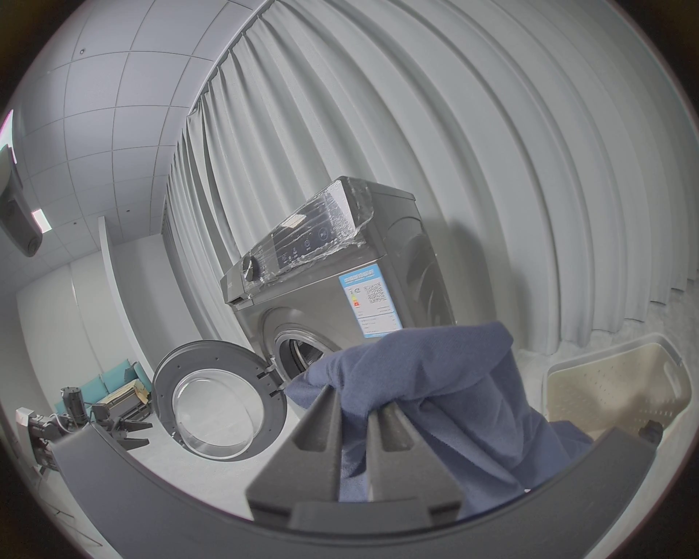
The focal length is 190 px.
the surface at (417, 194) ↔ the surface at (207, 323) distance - 2882 millimetres
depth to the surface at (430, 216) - 711 millimetres
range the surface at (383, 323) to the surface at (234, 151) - 1574 millimetres
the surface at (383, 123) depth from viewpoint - 648 millimetres
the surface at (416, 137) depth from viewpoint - 631 millimetres
